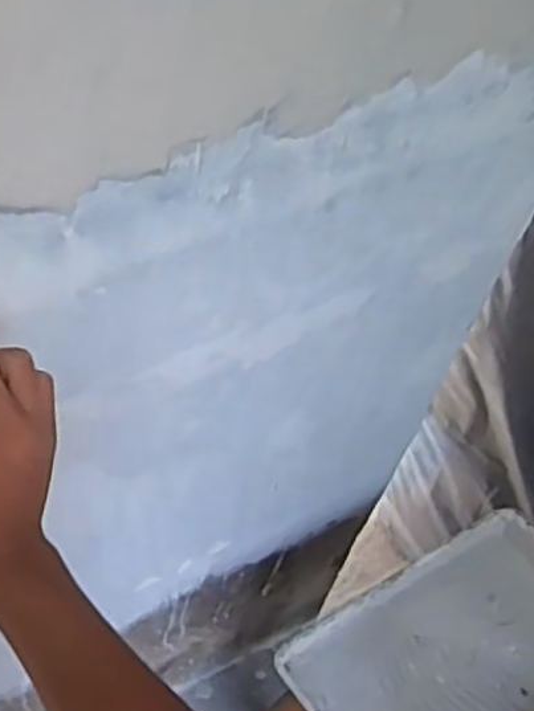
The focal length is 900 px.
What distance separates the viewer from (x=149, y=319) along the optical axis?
630 mm

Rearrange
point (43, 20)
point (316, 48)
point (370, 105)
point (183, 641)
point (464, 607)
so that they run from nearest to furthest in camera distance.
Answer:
1. point (43, 20)
2. point (316, 48)
3. point (370, 105)
4. point (464, 607)
5. point (183, 641)

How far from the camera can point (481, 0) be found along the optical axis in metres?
0.59

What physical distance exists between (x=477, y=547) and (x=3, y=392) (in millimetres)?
745

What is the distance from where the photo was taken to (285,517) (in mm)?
1056

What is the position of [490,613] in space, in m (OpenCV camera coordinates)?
(0.257, 0.299, 1.044)

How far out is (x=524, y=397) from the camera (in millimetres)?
1131

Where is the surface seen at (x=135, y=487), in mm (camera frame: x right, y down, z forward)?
(-120, 121, 807)

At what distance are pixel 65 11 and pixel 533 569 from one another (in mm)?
838

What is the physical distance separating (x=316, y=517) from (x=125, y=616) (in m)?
0.27

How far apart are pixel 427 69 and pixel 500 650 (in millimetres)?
686

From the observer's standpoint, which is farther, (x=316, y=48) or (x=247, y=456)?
(x=247, y=456)

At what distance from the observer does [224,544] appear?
1.04 meters

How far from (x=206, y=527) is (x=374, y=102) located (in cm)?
52.6

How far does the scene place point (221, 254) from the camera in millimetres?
617

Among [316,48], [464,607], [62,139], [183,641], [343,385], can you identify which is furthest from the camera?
[183,641]

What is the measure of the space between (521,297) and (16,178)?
69.9 cm

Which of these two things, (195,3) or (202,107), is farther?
(202,107)

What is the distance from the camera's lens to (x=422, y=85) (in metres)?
0.62

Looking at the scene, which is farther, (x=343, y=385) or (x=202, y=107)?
(x=343, y=385)

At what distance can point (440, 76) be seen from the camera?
2.031 feet

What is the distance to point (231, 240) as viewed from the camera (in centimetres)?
61.2

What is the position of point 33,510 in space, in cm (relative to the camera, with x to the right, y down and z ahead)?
(-12.7, 8.4, 47.4)
